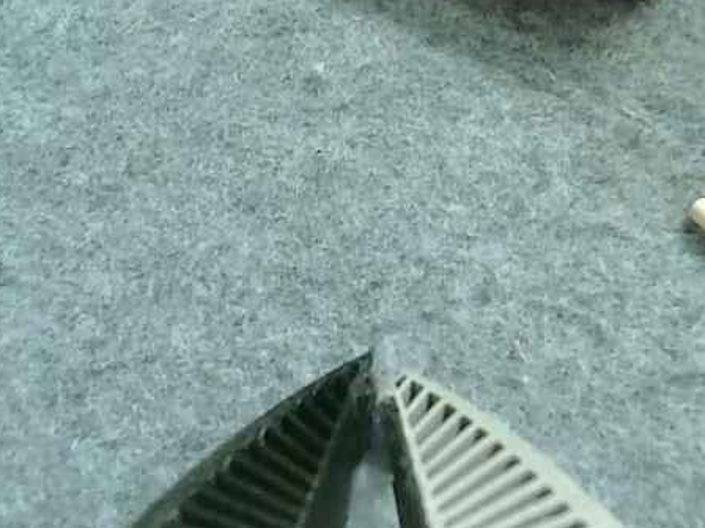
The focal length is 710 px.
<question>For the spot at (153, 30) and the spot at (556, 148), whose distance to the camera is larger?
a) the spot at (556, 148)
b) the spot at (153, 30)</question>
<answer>b)</answer>
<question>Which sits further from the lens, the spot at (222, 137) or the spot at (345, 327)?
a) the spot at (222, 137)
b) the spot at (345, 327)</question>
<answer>a)</answer>
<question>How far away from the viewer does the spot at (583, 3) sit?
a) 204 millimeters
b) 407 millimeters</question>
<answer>a)</answer>
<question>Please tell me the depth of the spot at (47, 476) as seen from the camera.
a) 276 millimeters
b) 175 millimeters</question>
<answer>b)</answer>
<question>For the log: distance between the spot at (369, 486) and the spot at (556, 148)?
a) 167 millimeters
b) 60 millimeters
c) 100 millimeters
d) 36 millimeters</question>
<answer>c)</answer>
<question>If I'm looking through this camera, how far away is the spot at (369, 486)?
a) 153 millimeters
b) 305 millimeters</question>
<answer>a)</answer>
